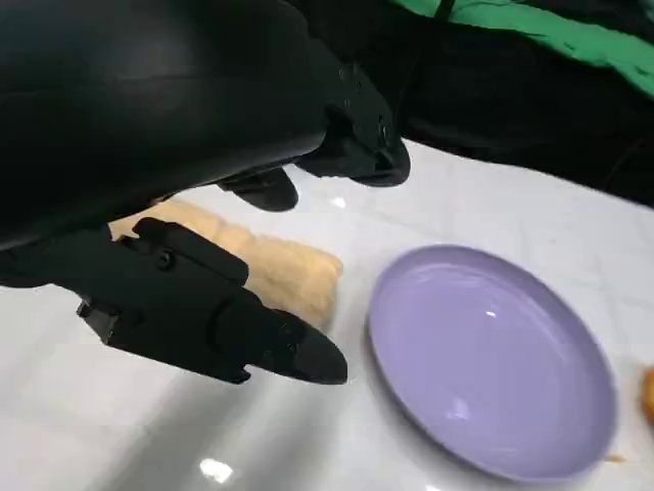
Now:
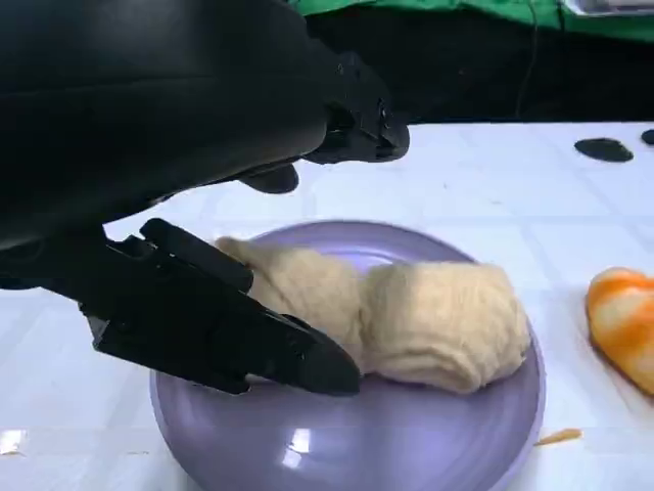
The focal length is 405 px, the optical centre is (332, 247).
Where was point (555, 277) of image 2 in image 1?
[626, 348]
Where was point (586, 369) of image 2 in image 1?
[635, 422]
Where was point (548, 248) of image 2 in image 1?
[625, 323]
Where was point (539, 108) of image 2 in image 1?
[632, 178]
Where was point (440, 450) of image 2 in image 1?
[537, 440]
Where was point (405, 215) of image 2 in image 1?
[522, 257]
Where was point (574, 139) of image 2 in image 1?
out of view
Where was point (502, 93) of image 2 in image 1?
[606, 154]
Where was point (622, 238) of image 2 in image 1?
out of view
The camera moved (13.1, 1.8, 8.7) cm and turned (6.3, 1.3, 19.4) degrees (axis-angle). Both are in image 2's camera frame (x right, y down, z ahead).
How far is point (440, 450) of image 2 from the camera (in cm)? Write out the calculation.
In image 1: (537, 440)
Lens distortion: small
With the camera's turn undone = (537, 440) rotated by (-6.3, -1.3, -19.4) degrees = (597, 411)
Parallax in x = 597 - 440 = 157 px
Pixels from centre = 597 - 332 = 265 px
Depth = (focal length * move right - pixels from centre * move ahead) / parallax = (405 * 13.1 - 265 * 8.7) / 157 = (5305.5 - 2305.5) / 157 = 3000 / 157 = 19.1 cm
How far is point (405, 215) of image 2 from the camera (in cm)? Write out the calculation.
In image 1: (522, 257)
Lens distortion: small
With the camera's turn undone = (522, 257) rotated by (-6.3, -1.3, -19.4) degrees = (511, 239)
Parallax in x = 511 - 405 = 106 px
Pixels from centre = 511 - 332 = 179 px
Depth = (focal length * move right - pixels from centre * move ahead) / parallax = (405 * 13.1 - 179 * 8.7) / 106 = (5305.5 - 1557.3) / 106 = 3748.2 / 106 = 35.4 cm
